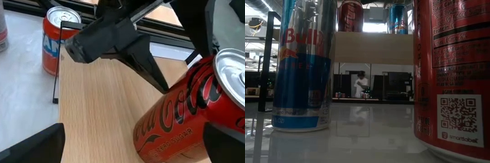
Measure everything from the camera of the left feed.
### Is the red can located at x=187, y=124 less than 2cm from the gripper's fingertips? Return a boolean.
false

